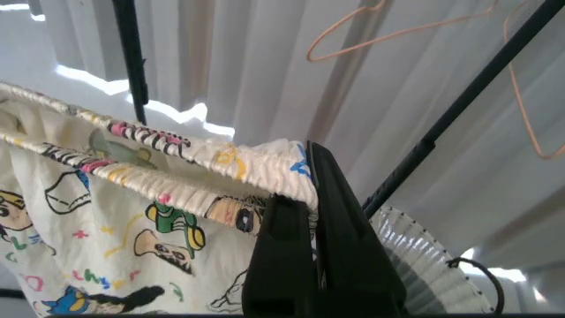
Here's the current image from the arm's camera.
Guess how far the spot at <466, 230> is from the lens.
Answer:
approximately 1210 mm
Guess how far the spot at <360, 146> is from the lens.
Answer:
approximately 1079 mm
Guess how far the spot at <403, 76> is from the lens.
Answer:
approximately 866 mm
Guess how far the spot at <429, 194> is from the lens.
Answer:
approximately 1125 mm
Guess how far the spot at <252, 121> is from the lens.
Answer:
approximately 1246 mm
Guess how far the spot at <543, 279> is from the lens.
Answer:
approximately 1193 mm
